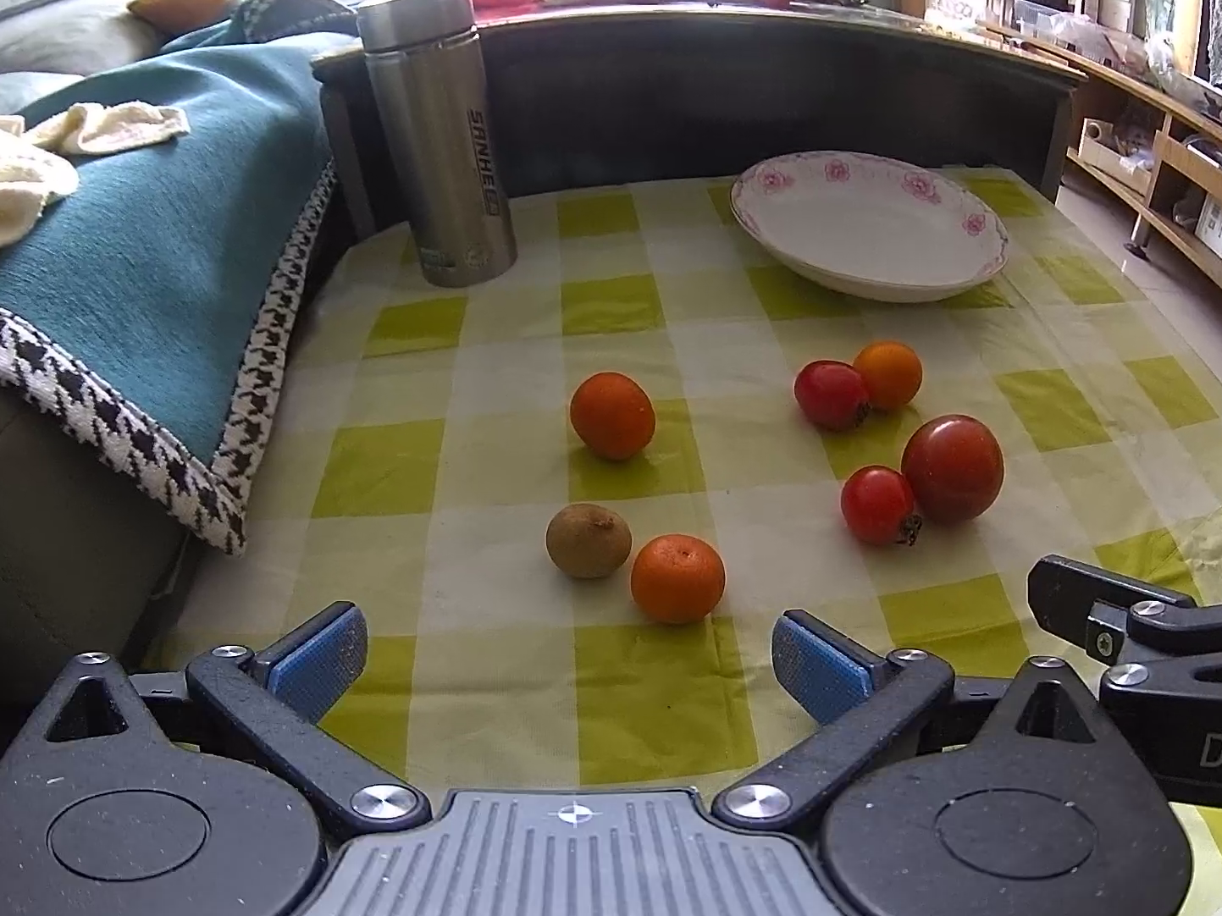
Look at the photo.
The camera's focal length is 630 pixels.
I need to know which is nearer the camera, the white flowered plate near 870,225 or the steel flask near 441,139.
steel flask
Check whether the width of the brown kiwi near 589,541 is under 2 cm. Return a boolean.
false
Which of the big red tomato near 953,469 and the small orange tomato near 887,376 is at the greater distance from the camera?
small orange tomato
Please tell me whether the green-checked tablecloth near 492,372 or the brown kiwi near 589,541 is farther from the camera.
green-checked tablecloth
